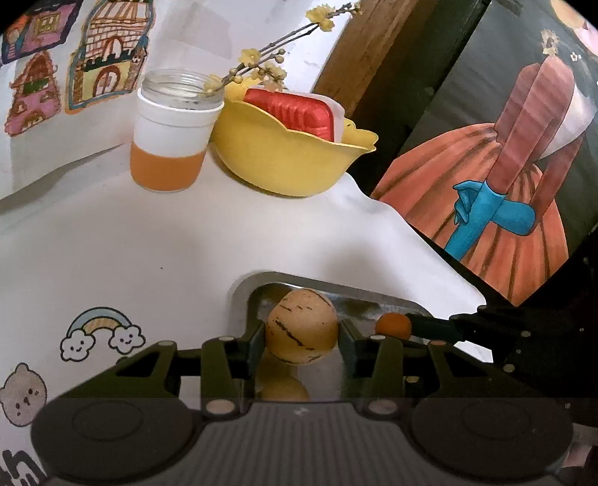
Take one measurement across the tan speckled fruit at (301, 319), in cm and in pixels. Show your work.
True span: about 4.4 cm
Opposite edges: (301, 289), (301, 364)
Span in the image = 364 - 289 = 75 px
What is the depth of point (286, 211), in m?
0.316
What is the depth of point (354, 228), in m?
0.354
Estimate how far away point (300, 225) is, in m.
0.308
